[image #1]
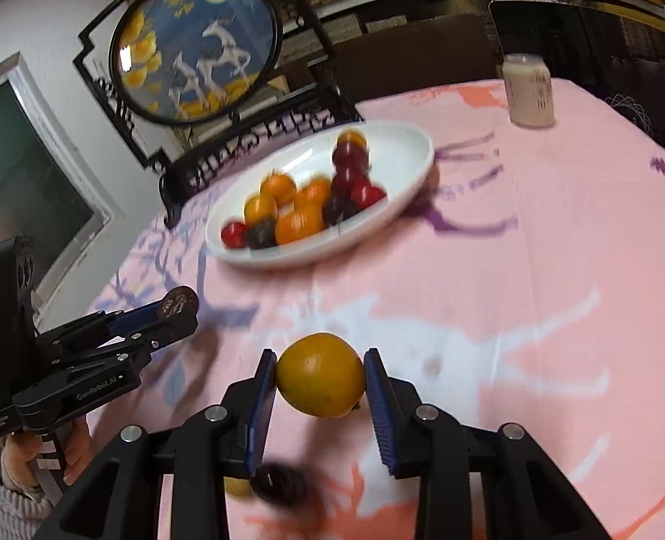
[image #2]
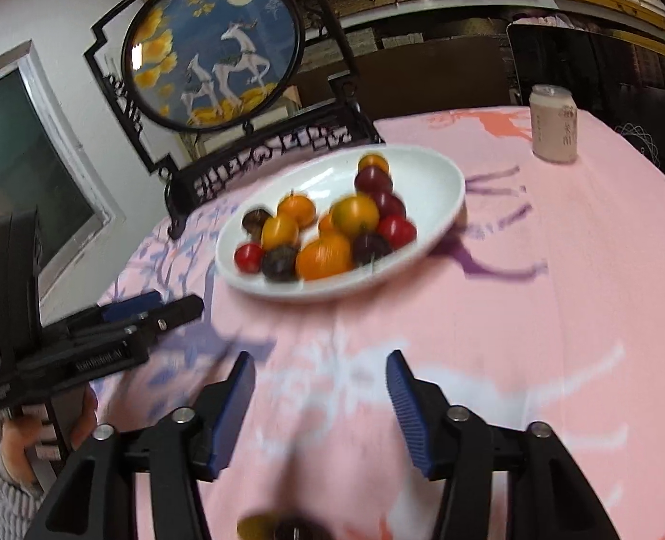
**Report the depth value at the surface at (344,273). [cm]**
About 20.8 cm.

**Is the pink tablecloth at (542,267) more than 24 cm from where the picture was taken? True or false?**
False.

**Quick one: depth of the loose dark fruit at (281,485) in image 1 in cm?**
About 10.8 cm.

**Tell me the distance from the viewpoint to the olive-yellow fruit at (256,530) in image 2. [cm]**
About 9.9 cm.

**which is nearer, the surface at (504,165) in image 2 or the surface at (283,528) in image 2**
The surface at (283,528) in image 2.

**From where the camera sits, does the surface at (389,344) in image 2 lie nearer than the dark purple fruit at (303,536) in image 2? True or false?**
False.

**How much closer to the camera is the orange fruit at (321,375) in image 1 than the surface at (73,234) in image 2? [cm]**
84.1 cm.

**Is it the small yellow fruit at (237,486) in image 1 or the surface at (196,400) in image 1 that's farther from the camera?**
The surface at (196,400) in image 1.

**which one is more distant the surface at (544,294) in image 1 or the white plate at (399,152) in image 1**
The white plate at (399,152) in image 1.

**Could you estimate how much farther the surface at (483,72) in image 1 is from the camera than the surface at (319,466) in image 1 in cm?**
About 64.9 cm.

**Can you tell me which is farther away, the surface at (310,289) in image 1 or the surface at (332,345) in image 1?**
The surface at (310,289) in image 1.

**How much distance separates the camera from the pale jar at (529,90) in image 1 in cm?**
About 23.9 cm.

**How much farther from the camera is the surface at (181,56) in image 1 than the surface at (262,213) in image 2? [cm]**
5.2 cm.

